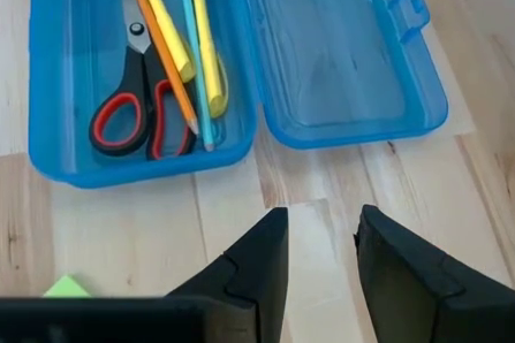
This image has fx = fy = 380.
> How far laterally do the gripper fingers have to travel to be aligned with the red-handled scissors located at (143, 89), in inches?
left: 4.4 inches
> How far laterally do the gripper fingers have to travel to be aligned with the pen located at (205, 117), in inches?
left: 2.7 inches
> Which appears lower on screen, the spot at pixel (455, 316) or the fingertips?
the spot at pixel (455, 316)
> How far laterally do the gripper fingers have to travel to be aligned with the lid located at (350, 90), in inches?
right: 1.5 inches
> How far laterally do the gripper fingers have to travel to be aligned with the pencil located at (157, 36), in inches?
left: 4.3 inches
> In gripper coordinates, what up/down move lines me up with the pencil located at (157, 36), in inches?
up: 1.7 inches
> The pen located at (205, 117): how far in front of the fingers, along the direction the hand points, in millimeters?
166 millimeters
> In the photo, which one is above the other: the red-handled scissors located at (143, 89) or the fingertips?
the red-handled scissors located at (143, 89)
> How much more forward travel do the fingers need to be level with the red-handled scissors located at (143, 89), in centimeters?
16.6 centimeters
